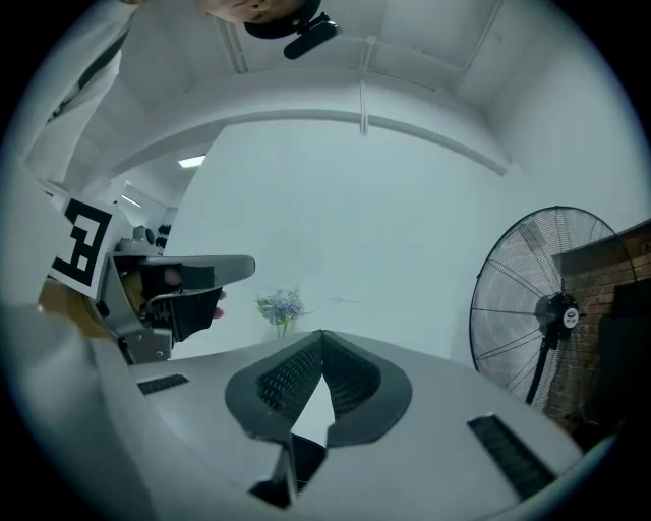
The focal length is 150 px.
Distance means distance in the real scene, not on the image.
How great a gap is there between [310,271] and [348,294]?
0.575 ft

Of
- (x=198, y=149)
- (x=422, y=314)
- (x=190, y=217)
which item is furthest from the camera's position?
(x=198, y=149)

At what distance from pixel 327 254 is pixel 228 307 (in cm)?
48.0

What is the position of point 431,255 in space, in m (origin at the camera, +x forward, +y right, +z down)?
(0.612, 0.481, -0.005)

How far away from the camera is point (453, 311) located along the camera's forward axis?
55.3cm

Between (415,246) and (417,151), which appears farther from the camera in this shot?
(417,151)

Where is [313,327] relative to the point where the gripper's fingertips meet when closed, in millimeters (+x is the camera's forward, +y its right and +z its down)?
(455, -37, 218)

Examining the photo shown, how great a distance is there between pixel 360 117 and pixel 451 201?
2.490ft

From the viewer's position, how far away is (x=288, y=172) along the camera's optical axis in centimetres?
71.8

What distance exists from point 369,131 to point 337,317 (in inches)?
42.04

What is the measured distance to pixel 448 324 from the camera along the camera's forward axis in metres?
0.54

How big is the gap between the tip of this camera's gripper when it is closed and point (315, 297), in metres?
0.49

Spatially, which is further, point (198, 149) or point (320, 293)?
point (198, 149)

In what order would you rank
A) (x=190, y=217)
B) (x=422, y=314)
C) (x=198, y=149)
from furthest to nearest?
(x=198, y=149) → (x=190, y=217) → (x=422, y=314)

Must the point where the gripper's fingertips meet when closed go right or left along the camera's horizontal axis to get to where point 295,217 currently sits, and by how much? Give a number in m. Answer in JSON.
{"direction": "left", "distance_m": 0.124}

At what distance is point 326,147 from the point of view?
2.477 feet

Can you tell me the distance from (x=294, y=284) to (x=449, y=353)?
75.5 cm

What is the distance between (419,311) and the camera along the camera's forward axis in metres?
0.56

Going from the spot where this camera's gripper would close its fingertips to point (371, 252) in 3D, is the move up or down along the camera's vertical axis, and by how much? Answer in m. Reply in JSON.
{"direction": "up", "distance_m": 0.070}

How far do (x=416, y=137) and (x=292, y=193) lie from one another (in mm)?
913

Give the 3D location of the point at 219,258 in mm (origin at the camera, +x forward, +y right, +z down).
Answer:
(118, -92, 2)

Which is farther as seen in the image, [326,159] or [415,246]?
[326,159]

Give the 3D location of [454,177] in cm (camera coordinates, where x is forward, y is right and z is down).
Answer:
(70.8, 78.4, -48.3)

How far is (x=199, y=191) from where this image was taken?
72.1cm

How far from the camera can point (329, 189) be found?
68.9cm

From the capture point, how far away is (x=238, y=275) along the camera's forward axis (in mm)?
139

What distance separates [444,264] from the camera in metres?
0.60
